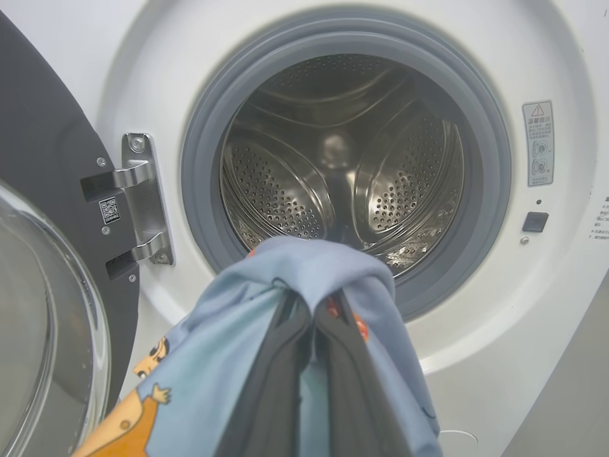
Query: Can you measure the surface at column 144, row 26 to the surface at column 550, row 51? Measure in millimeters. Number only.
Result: 336
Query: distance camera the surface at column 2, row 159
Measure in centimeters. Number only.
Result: 18.0
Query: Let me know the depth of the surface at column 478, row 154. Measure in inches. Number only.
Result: 11.5
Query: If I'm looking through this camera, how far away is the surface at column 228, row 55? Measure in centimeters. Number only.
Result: 25.7
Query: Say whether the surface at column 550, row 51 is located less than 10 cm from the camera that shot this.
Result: nope
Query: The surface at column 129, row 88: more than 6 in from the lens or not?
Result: yep
